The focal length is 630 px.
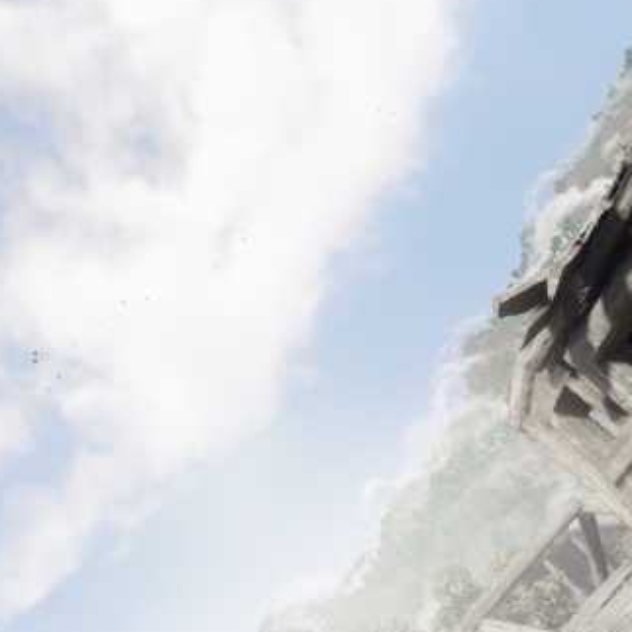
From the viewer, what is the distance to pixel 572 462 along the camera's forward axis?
10.5 meters

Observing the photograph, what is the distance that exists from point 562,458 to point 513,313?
134 inches

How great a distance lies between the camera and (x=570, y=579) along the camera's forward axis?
115 feet

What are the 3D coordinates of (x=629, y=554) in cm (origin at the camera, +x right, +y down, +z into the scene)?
(472, 375, 978)

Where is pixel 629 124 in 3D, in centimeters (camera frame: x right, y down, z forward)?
(270, -158, 627)

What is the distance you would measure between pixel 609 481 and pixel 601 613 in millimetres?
6095

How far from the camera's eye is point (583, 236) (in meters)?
7.74

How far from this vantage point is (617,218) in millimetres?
7695

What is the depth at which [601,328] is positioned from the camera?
28.4ft

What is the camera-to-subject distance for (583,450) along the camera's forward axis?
33.3ft

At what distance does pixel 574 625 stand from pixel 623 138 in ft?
39.6

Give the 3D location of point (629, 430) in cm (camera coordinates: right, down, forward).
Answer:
(433, 174, 928)

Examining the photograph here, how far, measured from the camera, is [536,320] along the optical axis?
27.6 feet

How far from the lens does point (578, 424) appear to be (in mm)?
10261

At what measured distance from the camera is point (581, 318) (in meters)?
9.49

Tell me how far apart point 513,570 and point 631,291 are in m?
12.1
